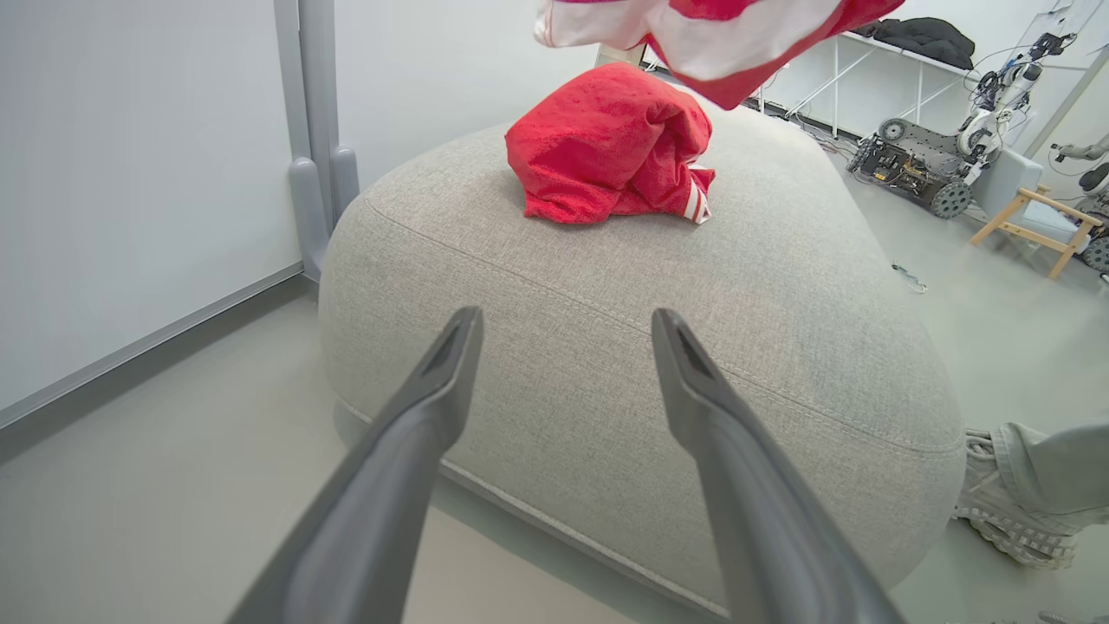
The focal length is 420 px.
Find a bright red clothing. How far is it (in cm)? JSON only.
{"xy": [607, 147], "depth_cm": 30.5}
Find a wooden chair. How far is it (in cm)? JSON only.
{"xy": [1032, 216], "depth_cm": 198.2}
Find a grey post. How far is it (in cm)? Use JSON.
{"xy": [312, 173], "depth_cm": 56.6}
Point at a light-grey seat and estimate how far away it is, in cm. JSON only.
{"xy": [607, 303], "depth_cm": 30.1}
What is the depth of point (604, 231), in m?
0.34
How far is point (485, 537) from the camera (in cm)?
46.0
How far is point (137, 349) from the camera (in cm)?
46.1
